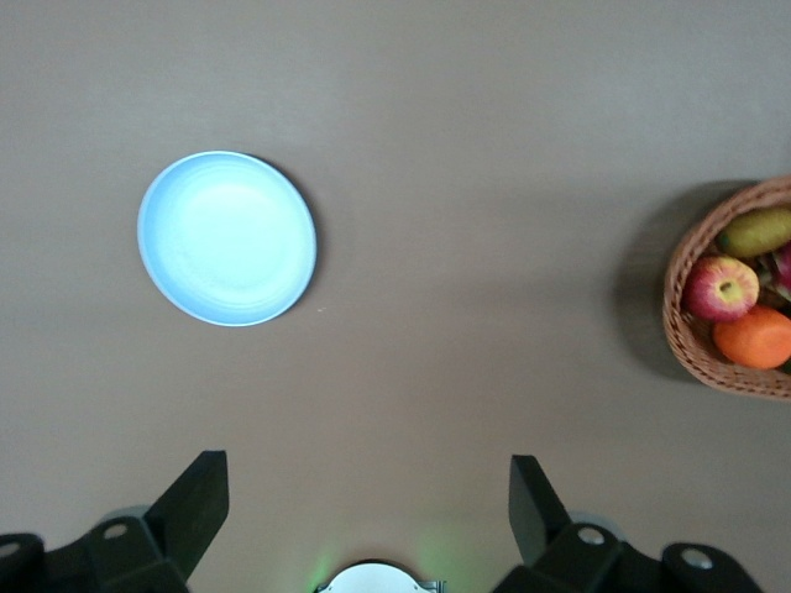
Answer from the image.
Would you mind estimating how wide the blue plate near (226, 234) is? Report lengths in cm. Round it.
~20 centimetres

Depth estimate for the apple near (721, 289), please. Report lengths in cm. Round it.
~50 centimetres

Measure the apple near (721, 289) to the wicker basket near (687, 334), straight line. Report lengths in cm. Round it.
~7 centimetres

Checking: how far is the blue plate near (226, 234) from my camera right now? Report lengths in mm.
~555 millimetres

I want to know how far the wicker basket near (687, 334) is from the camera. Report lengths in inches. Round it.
~21 inches

